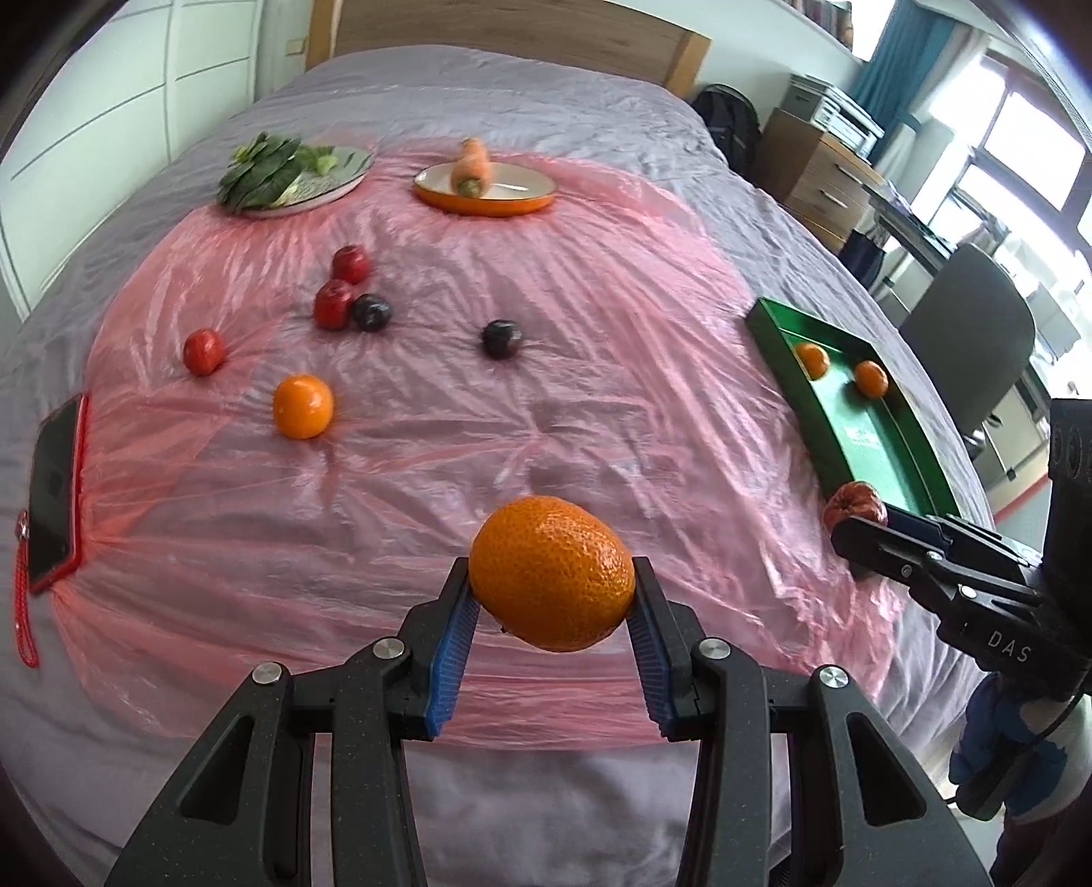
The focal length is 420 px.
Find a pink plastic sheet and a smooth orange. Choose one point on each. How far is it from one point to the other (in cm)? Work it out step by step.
Pink plastic sheet: pixel (237, 546), depth ≈ 16.8 cm
Smooth orange: pixel (551, 571), depth ≈ 9.1 cm
Difference across the image ≈ 16.1 cm
Depth difference = 16.8 − 9.1 = 7.7 cm
Total distance = √(difference across the image² + depth difference²) = √(16.1² + 7.7²) = 17.8 cm
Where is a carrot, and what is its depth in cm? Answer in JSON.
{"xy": [471, 174], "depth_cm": 37.4}
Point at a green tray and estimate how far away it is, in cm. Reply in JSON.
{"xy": [854, 439], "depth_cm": 33.9}
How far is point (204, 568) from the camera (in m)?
0.155
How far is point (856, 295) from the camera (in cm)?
58.9
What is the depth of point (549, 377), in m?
0.274
